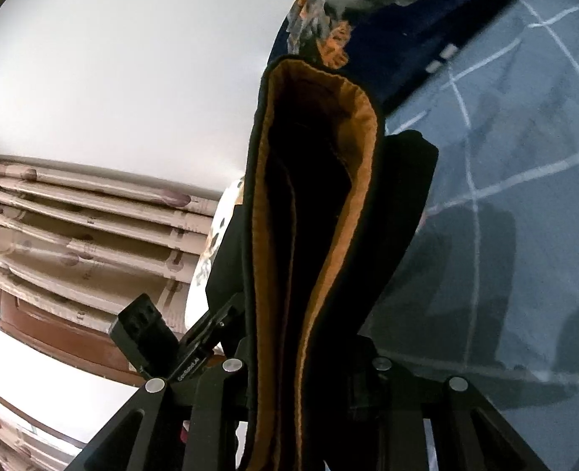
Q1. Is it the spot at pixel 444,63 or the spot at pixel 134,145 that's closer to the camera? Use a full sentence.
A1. When the spot at pixel 444,63 and the spot at pixel 134,145 are compared by distance to the camera, the closer is the spot at pixel 444,63.

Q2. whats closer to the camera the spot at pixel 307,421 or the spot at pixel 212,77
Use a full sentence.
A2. Comparing the spot at pixel 307,421 and the spot at pixel 212,77, the smaller distance from the camera belongs to the spot at pixel 307,421.

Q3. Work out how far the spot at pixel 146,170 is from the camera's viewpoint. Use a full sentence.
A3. The picture puts the spot at pixel 146,170 at a depth of 39.3 inches.

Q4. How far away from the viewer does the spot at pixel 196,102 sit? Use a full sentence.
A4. The camera sees the spot at pixel 196,102 at a depth of 23.8 inches.

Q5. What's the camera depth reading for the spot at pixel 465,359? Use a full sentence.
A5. The spot at pixel 465,359 appears at a camera distance of 4.7 inches.

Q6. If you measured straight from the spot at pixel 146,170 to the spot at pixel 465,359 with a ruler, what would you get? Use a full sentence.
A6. The distance from the spot at pixel 146,170 to the spot at pixel 465,359 is 47.4 inches.

